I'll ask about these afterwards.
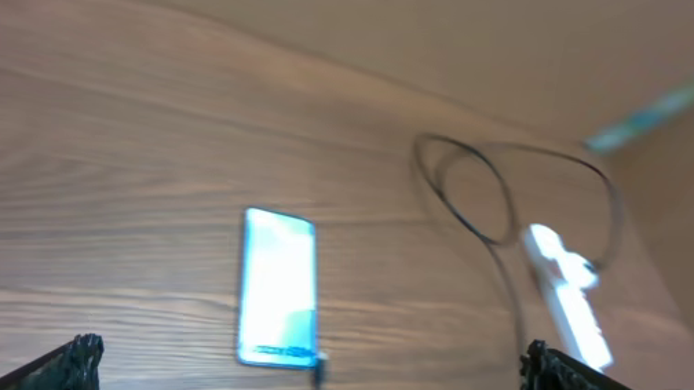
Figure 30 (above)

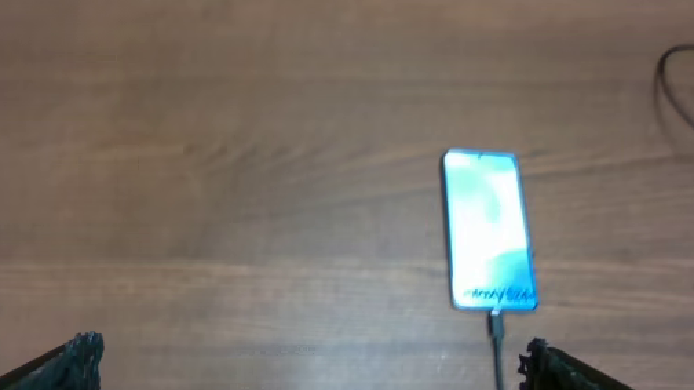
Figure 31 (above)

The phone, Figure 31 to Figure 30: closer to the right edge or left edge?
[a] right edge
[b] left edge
b
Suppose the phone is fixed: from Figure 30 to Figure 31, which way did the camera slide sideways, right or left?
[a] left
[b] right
a
